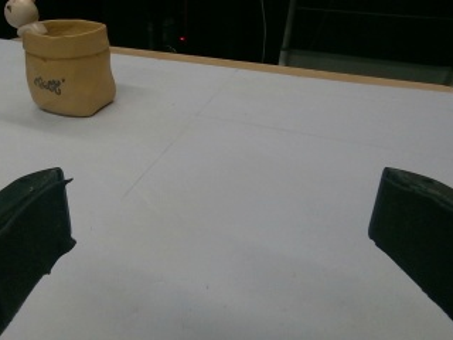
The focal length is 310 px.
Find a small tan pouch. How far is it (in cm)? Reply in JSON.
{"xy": [67, 53], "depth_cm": 26.8}
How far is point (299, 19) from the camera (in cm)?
149.1
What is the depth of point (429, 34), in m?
1.319
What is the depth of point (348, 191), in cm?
21.2
